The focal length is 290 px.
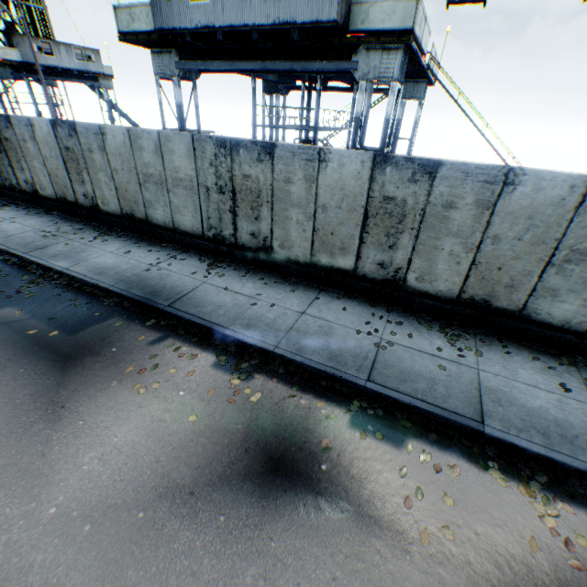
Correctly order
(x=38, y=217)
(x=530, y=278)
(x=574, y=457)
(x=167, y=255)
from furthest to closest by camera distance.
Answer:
(x=38, y=217)
(x=167, y=255)
(x=530, y=278)
(x=574, y=457)

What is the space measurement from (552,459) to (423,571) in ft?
8.71

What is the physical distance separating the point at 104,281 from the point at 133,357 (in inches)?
124

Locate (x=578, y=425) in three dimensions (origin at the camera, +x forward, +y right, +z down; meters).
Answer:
(4.77, 4.63, 2.14)

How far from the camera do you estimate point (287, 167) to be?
712 centimetres

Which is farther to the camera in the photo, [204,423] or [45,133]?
[45,133]

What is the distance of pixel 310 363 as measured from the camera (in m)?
5.61

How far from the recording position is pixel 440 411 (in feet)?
15.9

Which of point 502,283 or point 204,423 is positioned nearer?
point 204,423

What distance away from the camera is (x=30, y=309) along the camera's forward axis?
6.88 metres

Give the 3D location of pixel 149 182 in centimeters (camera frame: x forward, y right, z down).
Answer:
(927, -456, -352)

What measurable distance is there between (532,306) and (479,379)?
7.08ft

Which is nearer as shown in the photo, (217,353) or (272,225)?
(217,353)

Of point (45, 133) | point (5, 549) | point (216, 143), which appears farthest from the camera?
point (45, 133)

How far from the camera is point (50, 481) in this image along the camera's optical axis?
3.83 meters

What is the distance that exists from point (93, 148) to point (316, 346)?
9876 mm

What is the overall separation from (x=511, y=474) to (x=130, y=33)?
17.0 metres

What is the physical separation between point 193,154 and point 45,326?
18.2 ft

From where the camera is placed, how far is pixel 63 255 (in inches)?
351

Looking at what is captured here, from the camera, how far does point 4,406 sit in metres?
4.70

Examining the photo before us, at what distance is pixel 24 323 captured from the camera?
645cm

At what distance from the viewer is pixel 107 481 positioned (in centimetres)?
386

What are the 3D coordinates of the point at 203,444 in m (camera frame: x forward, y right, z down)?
(4.36, -1.34, 2.24)
